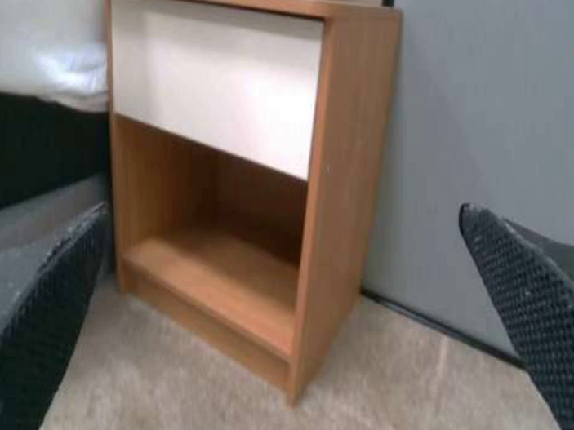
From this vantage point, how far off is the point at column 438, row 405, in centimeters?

Somewhere near 66.1 cm.

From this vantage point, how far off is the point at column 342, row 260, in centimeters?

Somewhere near 68.4 cm.

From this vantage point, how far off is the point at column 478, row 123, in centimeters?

Somewhere near 67.8 cm.

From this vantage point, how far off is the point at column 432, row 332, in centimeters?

Somewhere near 79.7 cm.

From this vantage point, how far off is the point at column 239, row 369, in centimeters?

Somewhere near 65.8 cm.

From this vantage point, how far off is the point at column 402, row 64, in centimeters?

Somewhere near 70.9 cm.

